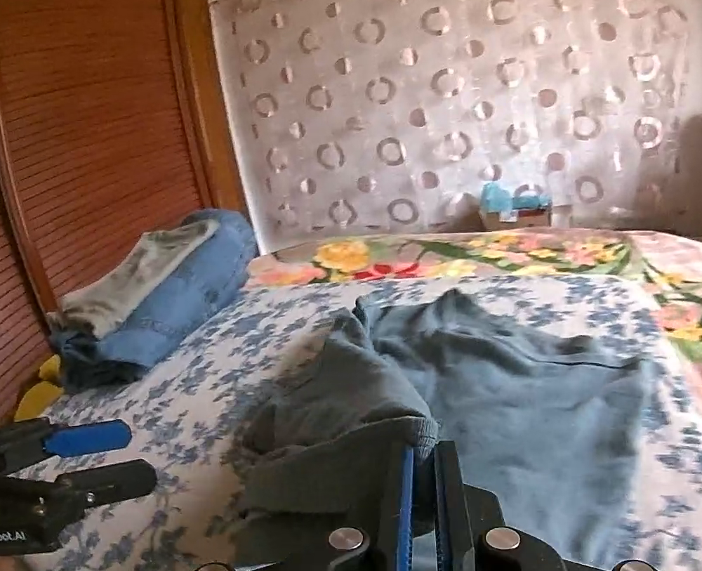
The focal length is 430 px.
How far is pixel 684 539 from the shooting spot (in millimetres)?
160

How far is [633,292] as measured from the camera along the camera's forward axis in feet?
1.37

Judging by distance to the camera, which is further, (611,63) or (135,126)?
(611,63)

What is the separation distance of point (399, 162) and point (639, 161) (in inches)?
47.07

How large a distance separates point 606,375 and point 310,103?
2216 millimetres

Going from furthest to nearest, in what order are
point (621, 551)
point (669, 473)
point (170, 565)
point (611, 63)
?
point (611, 63), point (170, 565), point (669, 473), point (621, 551)

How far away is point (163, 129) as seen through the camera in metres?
1.27

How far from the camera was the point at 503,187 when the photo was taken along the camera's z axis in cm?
204.4

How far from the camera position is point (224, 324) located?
58.6 centimetres

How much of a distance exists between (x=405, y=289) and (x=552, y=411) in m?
0.29

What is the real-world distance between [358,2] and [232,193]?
1227 millimetres

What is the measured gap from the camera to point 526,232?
1.42m

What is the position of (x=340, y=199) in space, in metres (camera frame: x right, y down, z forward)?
(-0.063, -0.476, 2.372)

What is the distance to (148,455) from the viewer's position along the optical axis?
0.35 metres

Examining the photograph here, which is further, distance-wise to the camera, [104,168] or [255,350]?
[104,168]

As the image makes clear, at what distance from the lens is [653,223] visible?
5.769 feet

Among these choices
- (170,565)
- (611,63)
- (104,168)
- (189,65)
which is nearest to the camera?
(170,565)

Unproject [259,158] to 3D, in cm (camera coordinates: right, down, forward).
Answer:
(-54.4, -74.3, 242.9)

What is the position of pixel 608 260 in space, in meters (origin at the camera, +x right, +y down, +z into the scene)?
(0.736, -0.093, 1.104)

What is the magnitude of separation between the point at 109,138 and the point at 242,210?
140.1 centimetres

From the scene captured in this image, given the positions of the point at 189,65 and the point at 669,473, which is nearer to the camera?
the point at 669,473

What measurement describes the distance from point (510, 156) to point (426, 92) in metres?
0.52

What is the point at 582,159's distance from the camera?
5.965ft
